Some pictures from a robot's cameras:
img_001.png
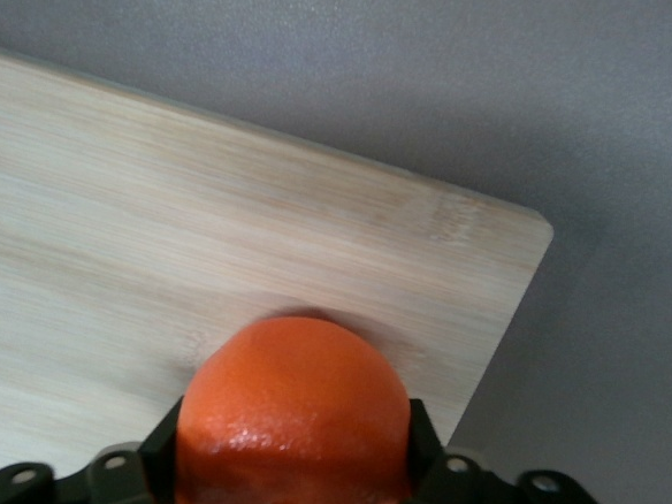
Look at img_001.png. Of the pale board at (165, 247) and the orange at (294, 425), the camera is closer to the orange.
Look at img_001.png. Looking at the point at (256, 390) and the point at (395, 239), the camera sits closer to the point at (256, 390).
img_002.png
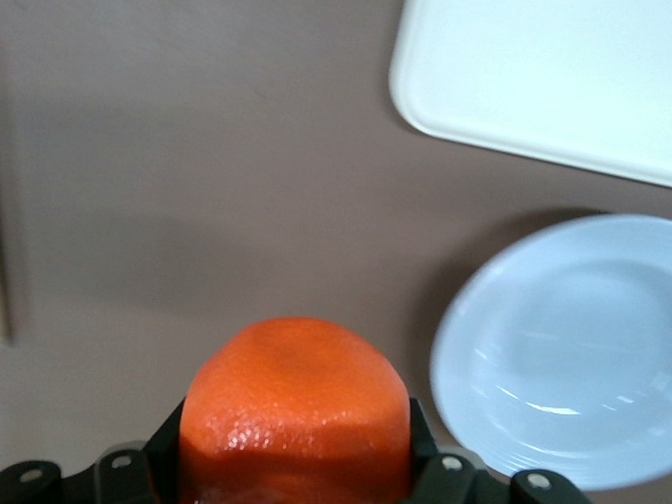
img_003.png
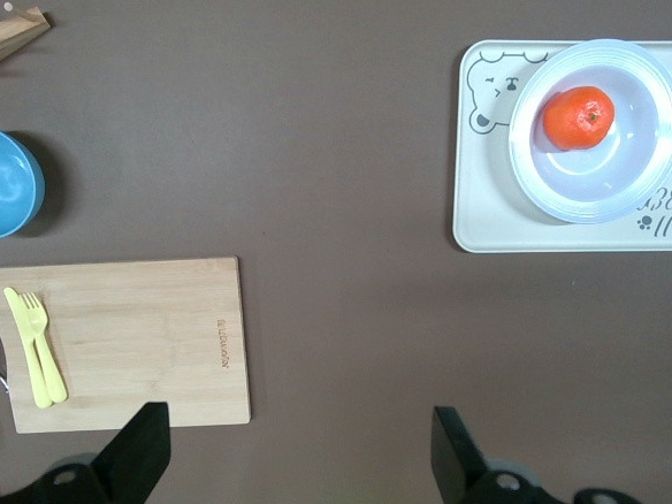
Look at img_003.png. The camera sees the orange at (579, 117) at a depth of 0.526m.
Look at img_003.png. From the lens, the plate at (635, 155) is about 0.593m away.
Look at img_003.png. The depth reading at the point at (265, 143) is 0.570m.
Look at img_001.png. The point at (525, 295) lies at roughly 0.162m from the camera.
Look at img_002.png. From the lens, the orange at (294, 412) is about 0.118m away.
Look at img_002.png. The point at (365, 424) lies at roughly 0.121m from the camera.
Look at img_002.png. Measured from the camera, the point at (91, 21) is 0.289m away.
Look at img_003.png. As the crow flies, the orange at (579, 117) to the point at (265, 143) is 0.378m.
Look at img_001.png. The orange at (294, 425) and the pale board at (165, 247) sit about 0.075m from each other.
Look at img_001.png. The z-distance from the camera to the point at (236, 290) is 0.153m.
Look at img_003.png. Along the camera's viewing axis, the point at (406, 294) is 0.611m out.
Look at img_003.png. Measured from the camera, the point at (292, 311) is 0.608m away.
